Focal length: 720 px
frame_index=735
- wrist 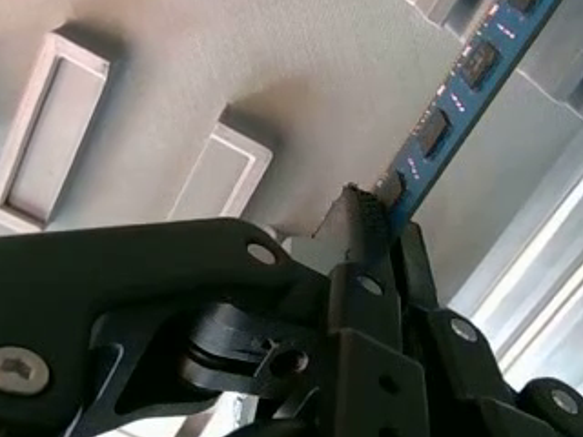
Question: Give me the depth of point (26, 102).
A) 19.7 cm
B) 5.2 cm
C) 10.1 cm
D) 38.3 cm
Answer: A)

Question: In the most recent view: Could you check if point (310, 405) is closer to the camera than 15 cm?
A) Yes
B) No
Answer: A)

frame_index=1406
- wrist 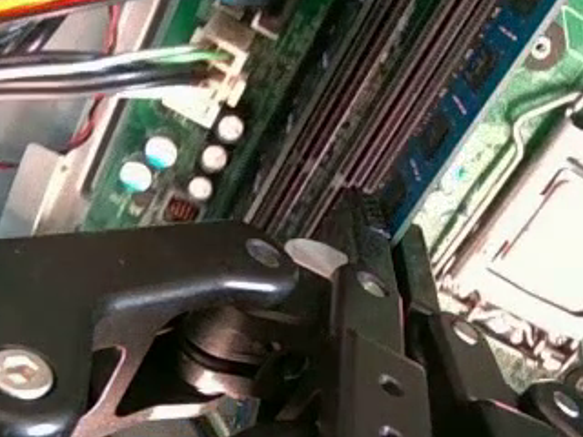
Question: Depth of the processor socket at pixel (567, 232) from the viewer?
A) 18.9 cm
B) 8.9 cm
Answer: A)

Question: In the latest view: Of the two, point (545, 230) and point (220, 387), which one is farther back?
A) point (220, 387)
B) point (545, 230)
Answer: B)

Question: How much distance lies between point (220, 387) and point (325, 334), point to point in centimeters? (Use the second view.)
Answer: 1.8 cm

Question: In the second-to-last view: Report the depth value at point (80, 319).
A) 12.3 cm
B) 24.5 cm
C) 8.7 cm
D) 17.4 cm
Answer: C)

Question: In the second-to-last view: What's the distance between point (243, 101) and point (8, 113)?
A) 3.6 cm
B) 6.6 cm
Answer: B)

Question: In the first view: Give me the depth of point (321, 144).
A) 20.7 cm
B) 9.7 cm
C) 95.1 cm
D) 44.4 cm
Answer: A)

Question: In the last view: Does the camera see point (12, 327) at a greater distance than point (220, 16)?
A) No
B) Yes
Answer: A)

